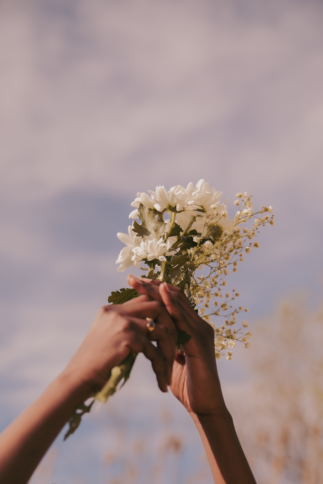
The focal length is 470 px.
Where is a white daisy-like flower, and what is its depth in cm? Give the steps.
Pixel: (167, 200)
Edge pixels: (132, 202), (199, 204)
Apparent size = √((199 - 132)² + (204 - 202)²) = 67 px
Real size ≈ 7.3 cm
Depth = focal length × real size / apparent size = 470 × 7.3 / 67 = 51.2 cm
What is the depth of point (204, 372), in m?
0.460
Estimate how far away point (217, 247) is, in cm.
53.3
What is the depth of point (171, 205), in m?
0.511
